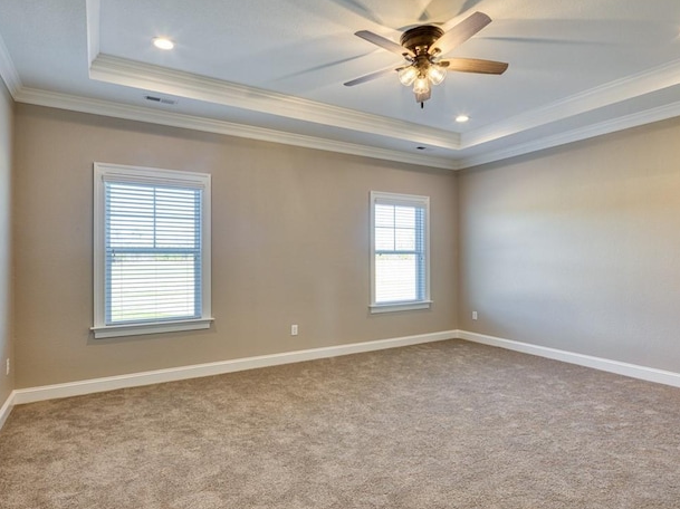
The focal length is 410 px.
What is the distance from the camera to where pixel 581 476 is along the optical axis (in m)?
2.32

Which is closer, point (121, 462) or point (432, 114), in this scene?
point (121, 462)

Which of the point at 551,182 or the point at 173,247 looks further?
the point at 551,182

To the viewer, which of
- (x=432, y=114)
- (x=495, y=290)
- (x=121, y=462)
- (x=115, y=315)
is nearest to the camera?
(x=121, y=462)

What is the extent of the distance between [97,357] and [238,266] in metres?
1.56

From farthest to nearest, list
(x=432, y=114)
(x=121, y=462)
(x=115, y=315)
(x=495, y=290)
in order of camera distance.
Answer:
(x=495, y=290) > (x=432, y=114) > (x=115, y=315) > (x=121, y=462)

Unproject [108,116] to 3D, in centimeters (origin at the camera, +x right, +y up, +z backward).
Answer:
(-216, 129, -384)

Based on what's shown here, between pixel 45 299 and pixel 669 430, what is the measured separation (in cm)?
504

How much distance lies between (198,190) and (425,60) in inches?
102

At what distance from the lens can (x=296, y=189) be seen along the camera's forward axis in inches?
191

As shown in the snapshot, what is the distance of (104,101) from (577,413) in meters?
4.87

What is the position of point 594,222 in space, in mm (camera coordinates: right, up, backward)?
(2842, 355, -4593)

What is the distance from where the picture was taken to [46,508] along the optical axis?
2.01 m

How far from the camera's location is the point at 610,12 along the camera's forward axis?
9.00 ft

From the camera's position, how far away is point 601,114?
13.7 ft

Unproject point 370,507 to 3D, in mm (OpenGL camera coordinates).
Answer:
(149, -1256, -2027)

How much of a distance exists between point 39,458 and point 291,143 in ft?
12.0

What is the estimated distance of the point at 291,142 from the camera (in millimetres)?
4792

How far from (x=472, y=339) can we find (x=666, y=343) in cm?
236

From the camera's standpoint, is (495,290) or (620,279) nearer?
(620,279)

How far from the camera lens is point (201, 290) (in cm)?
425

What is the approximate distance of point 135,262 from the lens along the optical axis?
3.92 meters

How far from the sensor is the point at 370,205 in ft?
17.7
